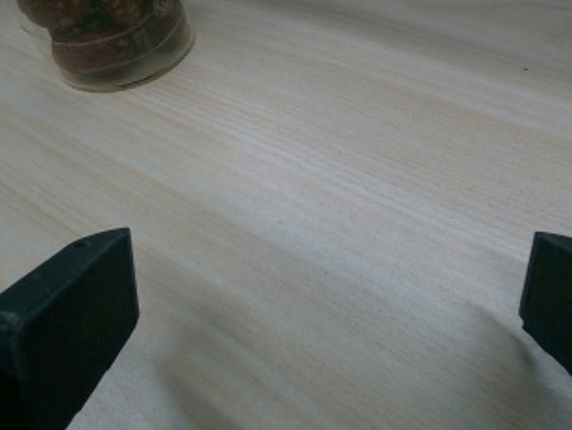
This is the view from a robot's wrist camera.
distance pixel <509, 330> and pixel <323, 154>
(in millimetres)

Measured in 3D, the distance from pixel <509, 330> to pixel <323, 154> is 76 millimetres.

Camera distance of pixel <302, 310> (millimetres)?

The camera is separated from pixel <302, 310> by 108 millimetres.

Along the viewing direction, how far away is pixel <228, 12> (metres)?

The estimated depth of pixel <228, 12> from the camera is 0.193 metres.

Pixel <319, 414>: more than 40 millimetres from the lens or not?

yes

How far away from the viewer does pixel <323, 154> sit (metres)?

Pixel <323, 154> is at a depth of 0.137 metres.

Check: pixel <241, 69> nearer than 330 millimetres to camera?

yes

